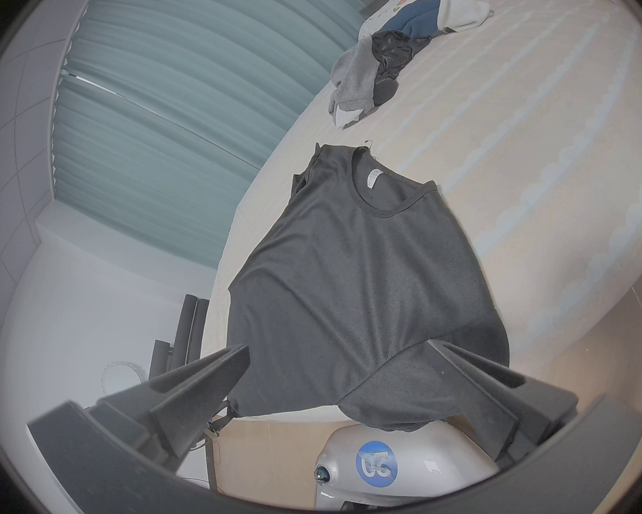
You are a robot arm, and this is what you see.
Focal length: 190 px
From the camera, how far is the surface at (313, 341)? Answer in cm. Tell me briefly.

About 24 cm from the camera.

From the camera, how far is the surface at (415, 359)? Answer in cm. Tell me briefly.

About 13 cm from the camera.

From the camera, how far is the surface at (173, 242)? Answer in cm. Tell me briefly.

About 213 cm from the camera.

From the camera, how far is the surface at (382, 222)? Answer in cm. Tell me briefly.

About 22 cm from the camera.

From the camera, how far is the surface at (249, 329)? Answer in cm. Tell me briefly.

About 41 cm from the camera.

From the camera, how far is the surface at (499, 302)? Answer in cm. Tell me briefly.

About 11 cm from the camera.

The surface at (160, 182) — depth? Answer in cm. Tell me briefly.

The camera is 152 cm from the surface at (160, 182).

